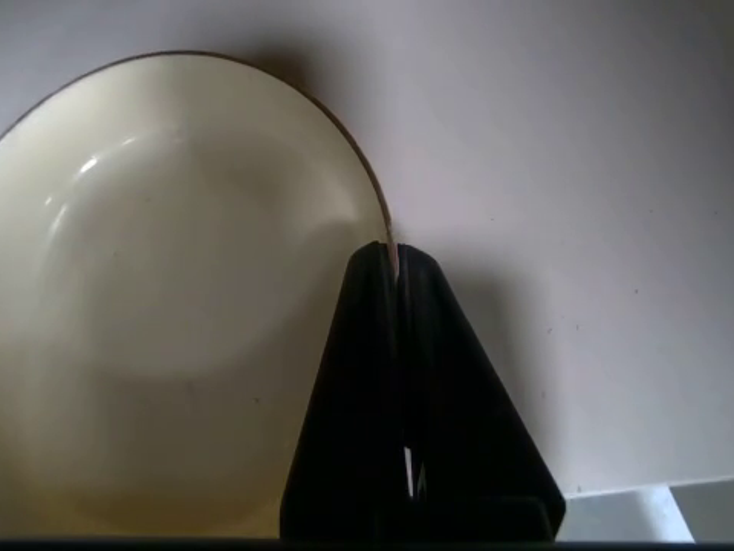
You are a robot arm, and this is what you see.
Would you say the spot at pixel [242, 305] sits under 23 cm away from the camera?
yes
which one is more distant the spot at pixel [646, 392] or the spot at pixel [19, 204]
Reply in plain English.
Given the spot at pixel [646, 392] and the spot at pixel [19, 204], the farther one from the lens is the spot at pixel [19, 204].
Give me the depth of the spot at pixel [251, 241]. (Unit: cm) Reply in plain English.
The scene depth at the spot at pixel [251, 241] is 17.0 cm.
